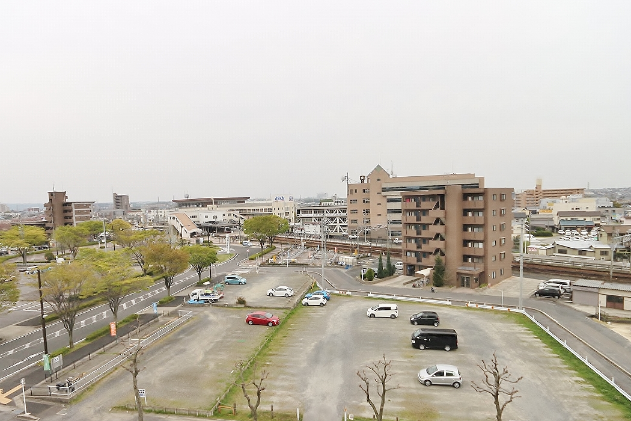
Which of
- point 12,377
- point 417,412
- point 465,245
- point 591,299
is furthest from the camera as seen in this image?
point 465,245

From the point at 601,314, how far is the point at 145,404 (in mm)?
32919

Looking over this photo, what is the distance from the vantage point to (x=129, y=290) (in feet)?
99.6

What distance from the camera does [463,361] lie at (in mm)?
21598

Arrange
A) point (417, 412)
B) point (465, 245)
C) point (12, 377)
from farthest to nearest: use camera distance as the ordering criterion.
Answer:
point (465, 245)
point (12, 377)
point (417, 412)

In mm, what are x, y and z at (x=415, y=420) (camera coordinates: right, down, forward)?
(4265, 9006, 15616)

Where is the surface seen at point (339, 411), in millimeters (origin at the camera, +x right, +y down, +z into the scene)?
(1078, 9090, 16305)

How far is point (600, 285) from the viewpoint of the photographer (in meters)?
33.2

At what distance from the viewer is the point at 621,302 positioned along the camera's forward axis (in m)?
31.6

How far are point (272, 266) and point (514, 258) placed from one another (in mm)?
34204

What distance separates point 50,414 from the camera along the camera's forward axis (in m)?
16.3

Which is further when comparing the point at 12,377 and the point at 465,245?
the point at 465,245

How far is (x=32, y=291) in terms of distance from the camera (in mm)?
41818

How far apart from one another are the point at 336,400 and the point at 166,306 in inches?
906

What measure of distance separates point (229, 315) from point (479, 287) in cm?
2682

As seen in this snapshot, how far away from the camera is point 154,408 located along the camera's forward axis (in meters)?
16.4

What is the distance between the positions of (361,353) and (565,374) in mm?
10828

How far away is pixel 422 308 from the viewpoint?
32.9 meters

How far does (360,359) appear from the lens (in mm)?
21824

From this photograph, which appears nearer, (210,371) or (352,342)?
(210,371)

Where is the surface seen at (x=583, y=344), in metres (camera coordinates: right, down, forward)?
(17.16, 8.65, 24.07)

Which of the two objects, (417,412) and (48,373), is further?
(48,373)

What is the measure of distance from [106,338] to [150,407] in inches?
483
